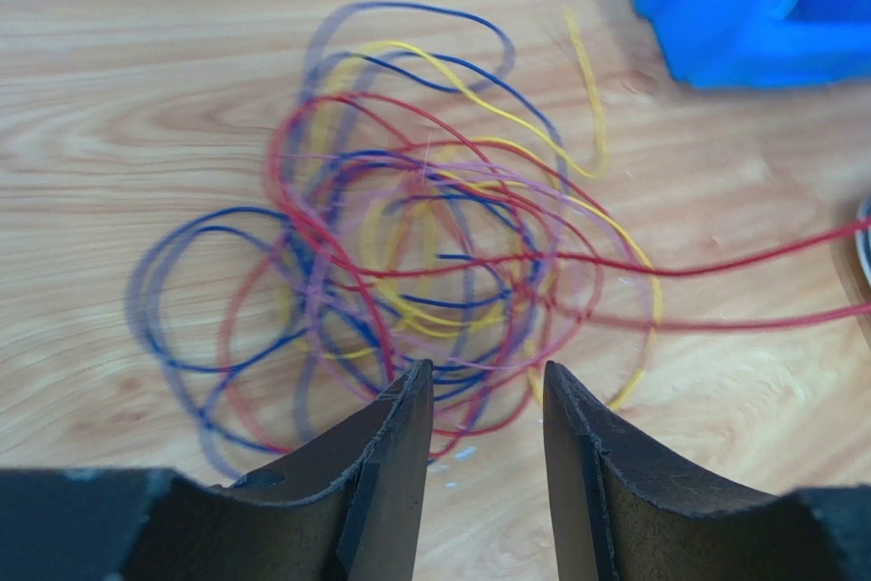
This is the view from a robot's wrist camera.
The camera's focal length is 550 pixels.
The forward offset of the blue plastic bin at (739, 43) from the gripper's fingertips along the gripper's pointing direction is 0.182 metres.
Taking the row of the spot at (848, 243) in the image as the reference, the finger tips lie below it.
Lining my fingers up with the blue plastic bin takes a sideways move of 0.118 metres to the right.
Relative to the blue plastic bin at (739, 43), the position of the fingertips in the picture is lower.
